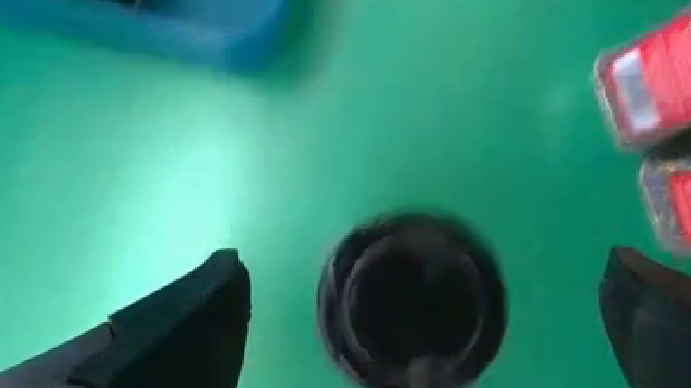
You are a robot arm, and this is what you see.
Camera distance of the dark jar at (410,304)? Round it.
12 centimetres.
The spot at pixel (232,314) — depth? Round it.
It's roughly 9 centimetres from the lens.
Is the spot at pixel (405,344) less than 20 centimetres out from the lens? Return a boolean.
True
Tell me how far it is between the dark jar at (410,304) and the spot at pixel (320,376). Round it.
I get 12 centimetres.
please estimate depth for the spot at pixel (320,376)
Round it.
It's 23 centimetres away.
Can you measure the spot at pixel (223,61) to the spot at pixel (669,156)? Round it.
18 centimetres or so.
